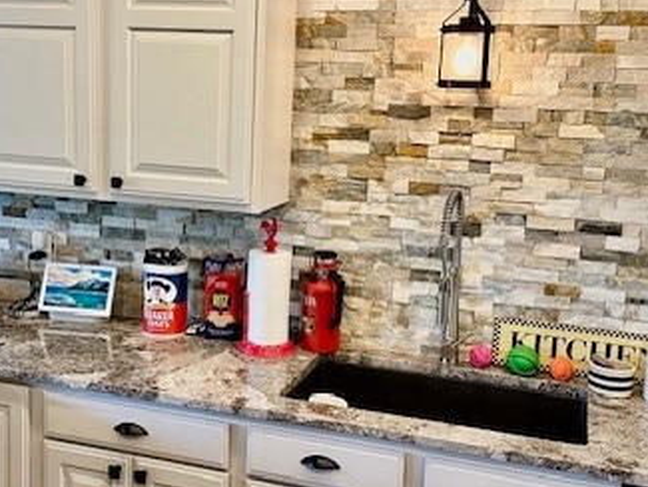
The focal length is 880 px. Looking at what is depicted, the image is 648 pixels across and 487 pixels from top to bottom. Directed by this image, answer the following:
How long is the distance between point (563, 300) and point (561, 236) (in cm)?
18

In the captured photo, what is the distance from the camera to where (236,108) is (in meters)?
2.41

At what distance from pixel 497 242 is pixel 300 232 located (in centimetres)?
60

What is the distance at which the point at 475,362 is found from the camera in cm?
258

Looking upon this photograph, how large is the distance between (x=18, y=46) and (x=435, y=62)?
4.00 feet

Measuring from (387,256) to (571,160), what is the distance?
0.59 m

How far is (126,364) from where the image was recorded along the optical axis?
8.00ft

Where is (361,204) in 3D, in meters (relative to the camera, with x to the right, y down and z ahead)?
(0.11, -0.12, 2.68)

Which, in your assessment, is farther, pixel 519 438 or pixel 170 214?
pixel 170 214

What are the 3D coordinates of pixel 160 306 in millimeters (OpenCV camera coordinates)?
(-501, 192, 2679)

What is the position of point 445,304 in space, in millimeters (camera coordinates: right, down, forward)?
(350, 176, 2593)

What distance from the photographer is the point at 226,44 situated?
7.83 feet

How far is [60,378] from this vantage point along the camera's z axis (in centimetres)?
232

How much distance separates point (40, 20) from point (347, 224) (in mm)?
1085

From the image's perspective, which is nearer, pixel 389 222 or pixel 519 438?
pixel 519 438

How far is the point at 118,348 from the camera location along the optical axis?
102 inches

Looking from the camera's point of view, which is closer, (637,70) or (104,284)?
(637,70)

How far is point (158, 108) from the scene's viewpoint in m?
2.47

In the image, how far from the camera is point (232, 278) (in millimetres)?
2686

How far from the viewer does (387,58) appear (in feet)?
8.50

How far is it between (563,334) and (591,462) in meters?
0.60
